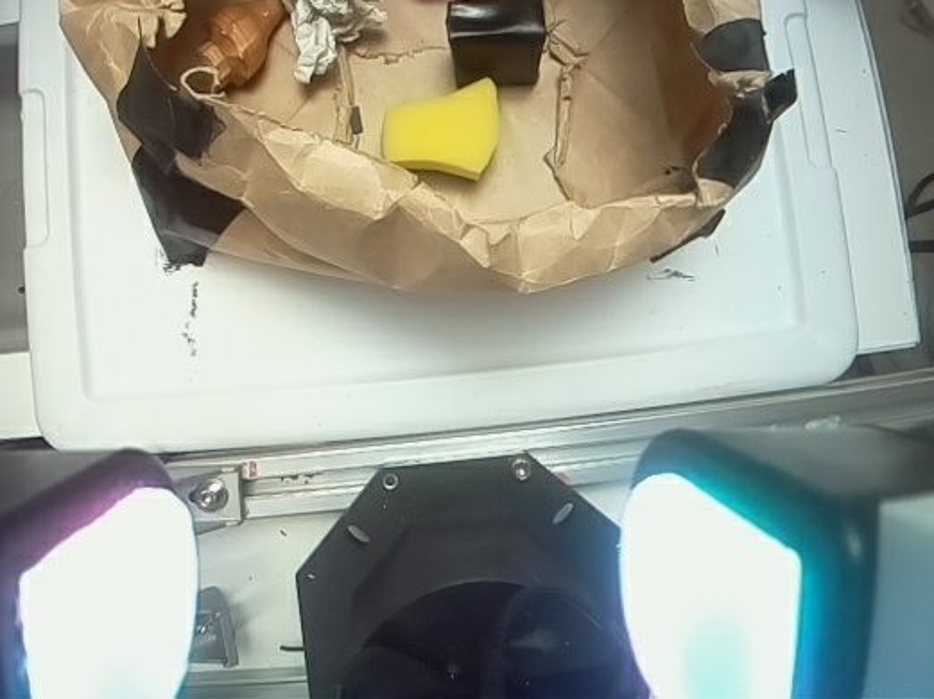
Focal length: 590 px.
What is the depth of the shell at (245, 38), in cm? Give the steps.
Actual span ≈ 3.3 cm
Endpoints: (226, 6), (261, 65)
Span in pixels = √((261 - 226)² + (65 - 6)²) = 69 px
Depth = focal length × actual span / span in pixels = 590 × 3.3 / 69 = 28.2 cm
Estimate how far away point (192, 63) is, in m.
0.282
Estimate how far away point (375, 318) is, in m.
0.288
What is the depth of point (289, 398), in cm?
28.6
